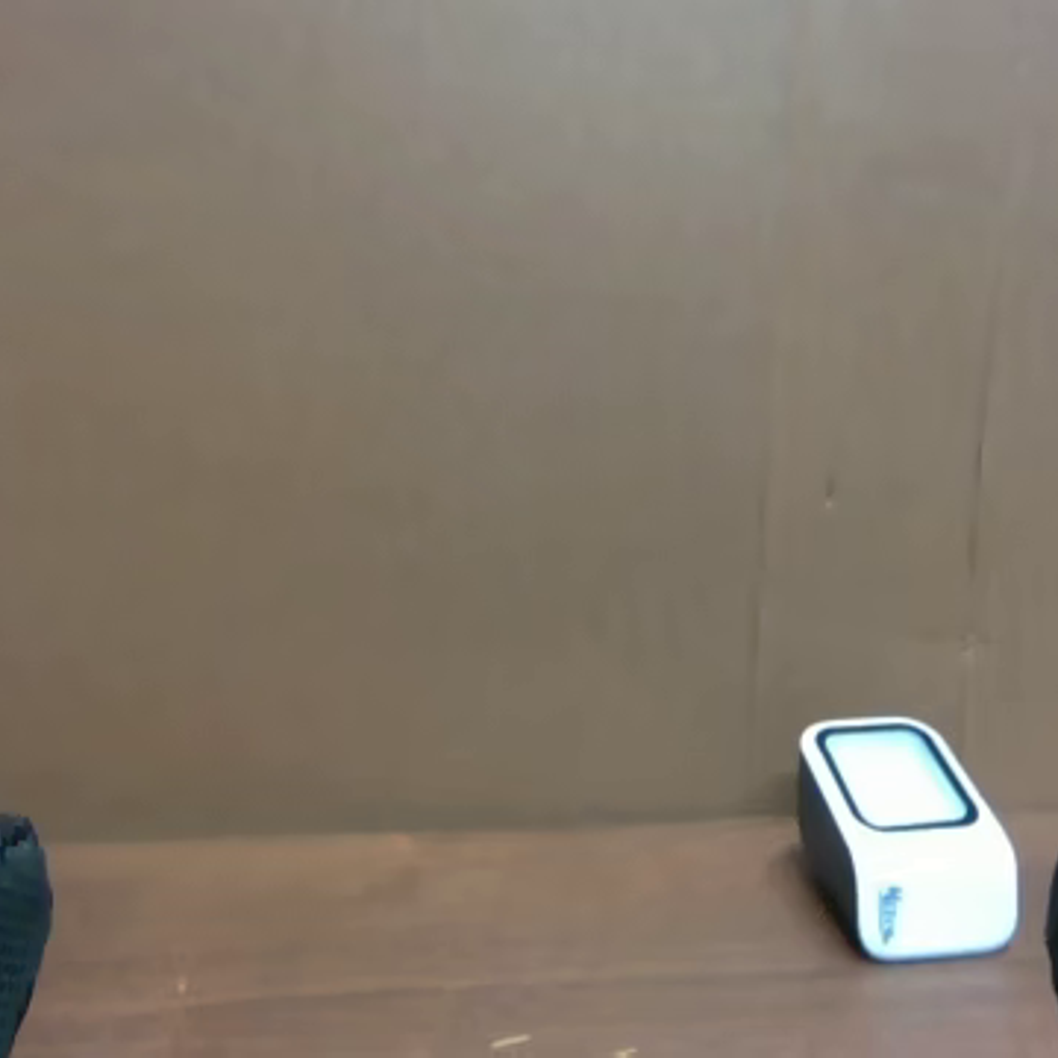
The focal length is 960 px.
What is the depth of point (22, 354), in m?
0.61
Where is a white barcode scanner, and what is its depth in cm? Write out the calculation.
Pixel: (900, 833)
Opposite edges: (898, 719), (916, 959)
Apparent size = sqrt((916 - 898)^2 + (959 - 719)^2) = 241 px
Actual size ≈ 14.0 cm
Distance from the camera = focal length * actual size / apparent size = 960 * 14.0 / 241 = 55.8 cm
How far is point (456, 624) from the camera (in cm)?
64.8
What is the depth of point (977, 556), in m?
0.65
